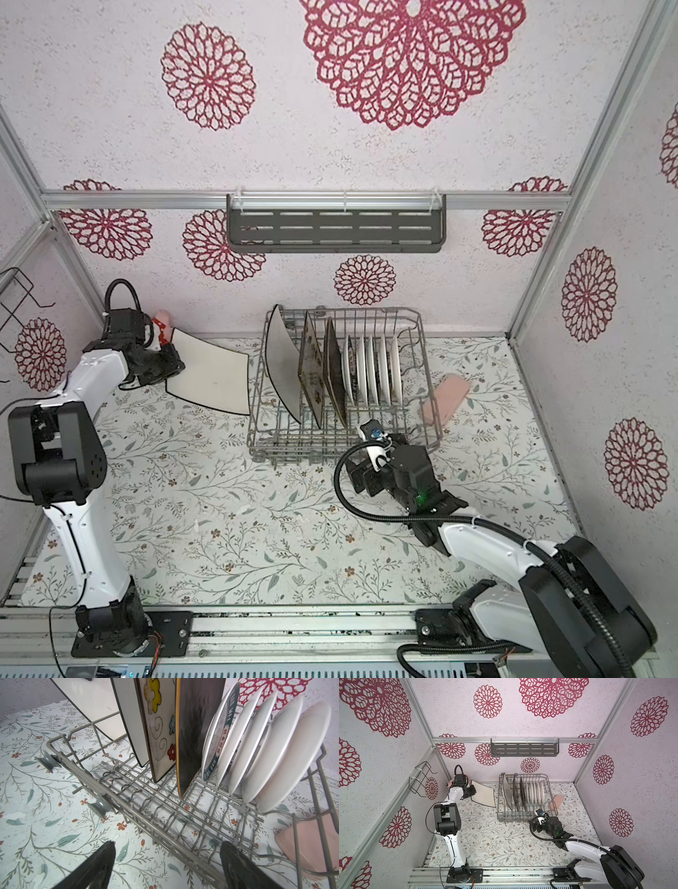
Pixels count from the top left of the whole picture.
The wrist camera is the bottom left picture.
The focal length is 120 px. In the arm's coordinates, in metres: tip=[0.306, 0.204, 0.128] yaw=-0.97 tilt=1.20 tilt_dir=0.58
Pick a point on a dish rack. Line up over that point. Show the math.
Dish rack: pixel (147, 809)
Where the gripper would land: (162, 870)
Offset right in the image ~ -0.034 m
Offset up in the image ~ 0.092 m
Image right, in the arm's axes = (cos(yaw), sin(yaw)) = (cos(-0.97), sin(-0.97)) = (0.565, -0.825)
Image up, in the arm's axes = (-sin(yaw), cos(yaw)) = (0.825, 0.565)
Move = offset right * image right + offset up * image up = -0.034 * (0.565, -0.825) + 0.092 * (0.825, 0.565) = (0.057, 0.080) m
New position = tip + move = (0.306, 0.204) + (0.057, 0.080) = (0.363, 0.284) m
Distance to move = sqrt(0.057**2 + 0.080**2) = 0.098 m
Lined up already (within 0.02 m)? 0.098 >= 0.02, so no
